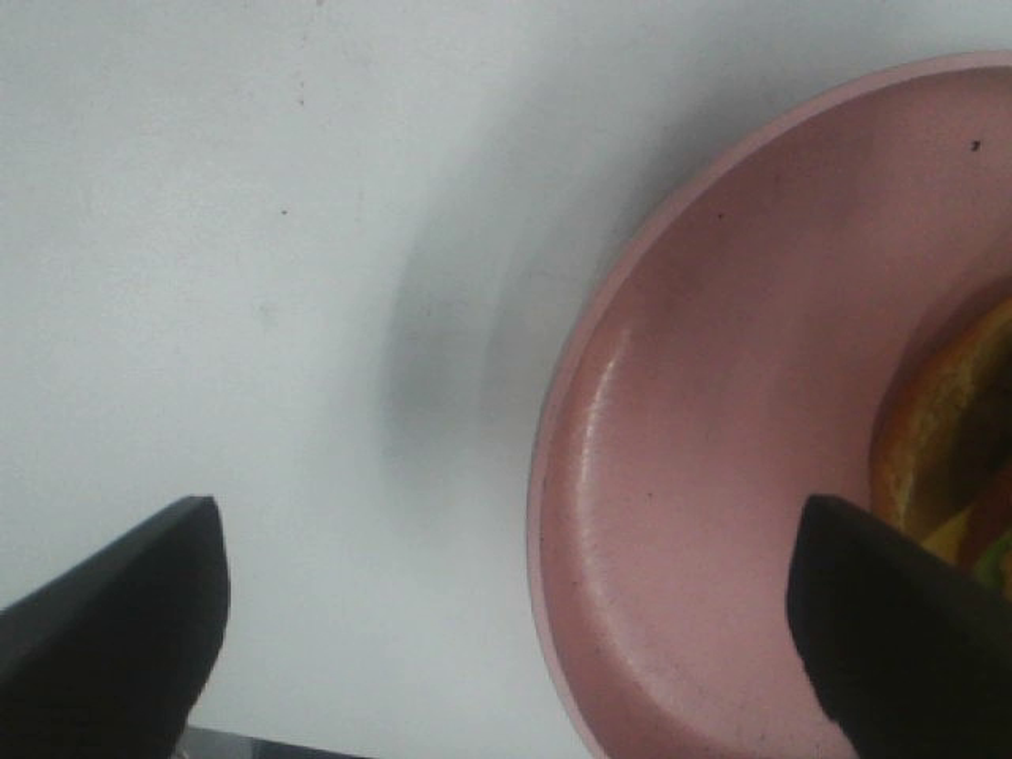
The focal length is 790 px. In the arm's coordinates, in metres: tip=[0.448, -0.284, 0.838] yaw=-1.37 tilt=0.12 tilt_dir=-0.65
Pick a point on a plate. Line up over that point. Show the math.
Plate: at (712, 397)
Spot straight below the gripper: (470, 383)
Gap right in the image ≈ 0.062 m
Gap up in the image ≈ -0.003 m
Image right, in the arm's axes = (cos(yaw), sin(yaw)) = (cos(-1.37), sin(-1.37)) = (0.199, -0.980)
Image up, in the arm's axes = (-sin(yaw), cos(yaw)) = (0.980, 0.199)
Move = gap right × image right + gap up × image up = 0.062 × (0.199, -0.980) + (-0.003) × (0.980, 0.199) = (0.009, -0.061) m
Goal = tip + move = (0.448, -0.284) + (0.009, -0.061) = (0.457, -0.345) m
Distance to move = √(0.009² + (-0.061)²) = 0.062 m
Already lined up (within 0.02 m)? 0.062 ≥ 0.02, so no
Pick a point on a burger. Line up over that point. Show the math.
Burger: at (949, 429)
Spot straight below the gripper: (470, 383)
Gap right in the image ≈ 0.110 m
Gap up in the image ≈ -0.005 m
Image right, in the arm's axes = (cos(yaw), sin(yaw)) = (cos(-1.37), sin(-1.37)) = (0.199, -0.980)
Image up, in the arm's axes = (-sin(yaw), cos(yaw)) = (0.980, 0.199)
Move = gap right × image right + gap up × image up = 0.110 × (0.199, -0.980) + (-0.005) × (0.980, 0.199) = (0.017, -0.109) m
Goal = tip + move = (0.448, -0.284) + (0.017, -0.109) = (0.465, -0.393) m
Distance to move = √(0.017² + (-0.109)²) = 0.110 m
Already lined up (within 0.02 m)? 0.110 ≥ 0.02, so no
